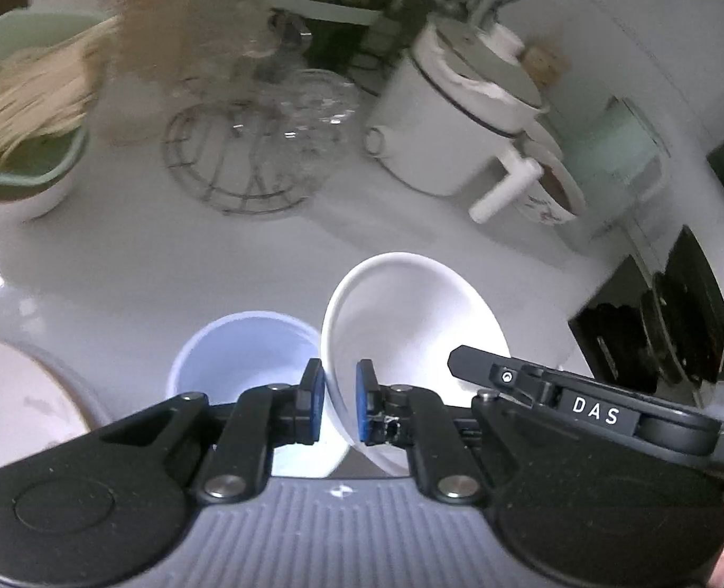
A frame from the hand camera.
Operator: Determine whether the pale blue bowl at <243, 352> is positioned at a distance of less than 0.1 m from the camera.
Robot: No
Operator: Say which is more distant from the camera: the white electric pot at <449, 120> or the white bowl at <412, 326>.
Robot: white electric pot
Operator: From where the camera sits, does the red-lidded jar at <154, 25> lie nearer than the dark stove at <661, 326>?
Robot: Yes
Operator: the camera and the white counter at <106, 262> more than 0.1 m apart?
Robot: Yes
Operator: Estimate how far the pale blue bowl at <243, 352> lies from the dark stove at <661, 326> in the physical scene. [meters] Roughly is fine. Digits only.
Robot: 0.65
